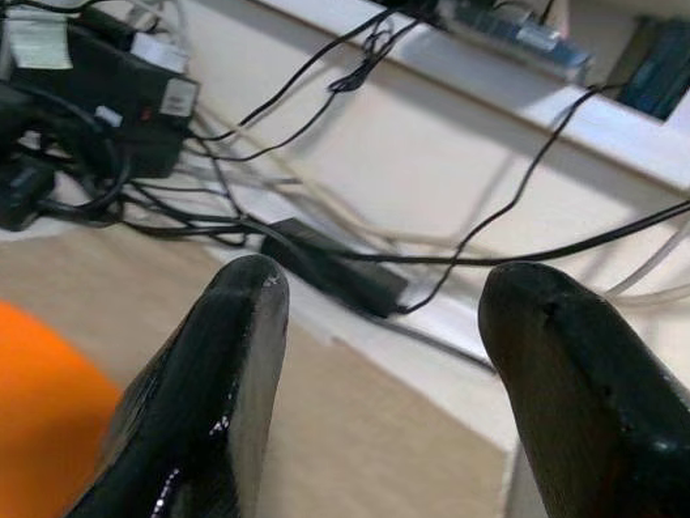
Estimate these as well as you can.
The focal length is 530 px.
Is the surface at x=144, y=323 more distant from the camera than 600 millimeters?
No
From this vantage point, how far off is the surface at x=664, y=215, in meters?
Close to 0.346 meters.
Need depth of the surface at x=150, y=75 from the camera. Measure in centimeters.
Roughly 46.3 centimeters from the viewpoint.
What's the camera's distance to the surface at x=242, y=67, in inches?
Roughly 21.2 inches from the viewpoint.
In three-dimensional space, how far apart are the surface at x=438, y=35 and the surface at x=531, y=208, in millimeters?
166 millimeters or so.
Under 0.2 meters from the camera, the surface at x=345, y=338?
No
